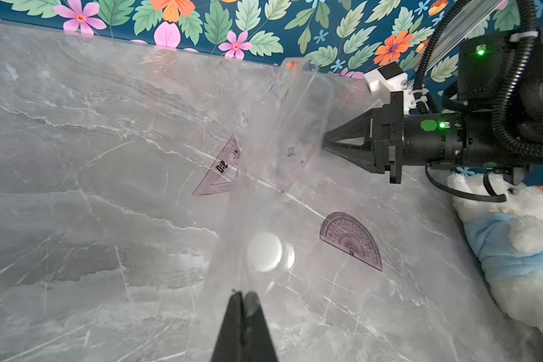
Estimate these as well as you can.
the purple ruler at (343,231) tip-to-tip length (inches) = 3.7
